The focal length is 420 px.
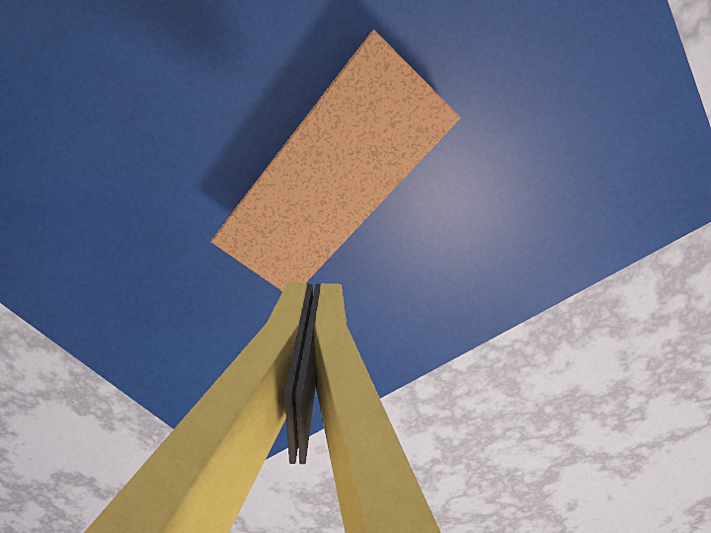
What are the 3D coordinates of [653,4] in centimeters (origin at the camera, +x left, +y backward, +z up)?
(-14.7, -20.5, 12.9)

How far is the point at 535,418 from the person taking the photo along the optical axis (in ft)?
1.12

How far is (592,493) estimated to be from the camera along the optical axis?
388 millimetres

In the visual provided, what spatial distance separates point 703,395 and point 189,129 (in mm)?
421

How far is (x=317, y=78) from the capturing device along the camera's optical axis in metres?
0.22

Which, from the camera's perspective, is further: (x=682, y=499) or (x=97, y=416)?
(x=682, y=499)

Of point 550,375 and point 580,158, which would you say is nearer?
point 580,158

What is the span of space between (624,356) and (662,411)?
74mm

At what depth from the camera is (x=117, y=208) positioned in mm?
258

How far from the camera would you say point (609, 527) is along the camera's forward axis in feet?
1.36

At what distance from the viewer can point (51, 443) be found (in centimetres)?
36.0

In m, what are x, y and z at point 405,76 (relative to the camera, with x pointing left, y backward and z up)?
(-0.022, -0.180, 0.082)

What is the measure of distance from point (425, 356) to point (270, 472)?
7.37 inches

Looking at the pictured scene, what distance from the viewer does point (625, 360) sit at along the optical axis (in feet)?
1.03

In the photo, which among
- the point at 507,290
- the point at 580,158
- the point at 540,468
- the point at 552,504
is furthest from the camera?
the point at 552,504

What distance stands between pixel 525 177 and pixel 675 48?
93 mm

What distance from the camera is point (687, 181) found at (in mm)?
247
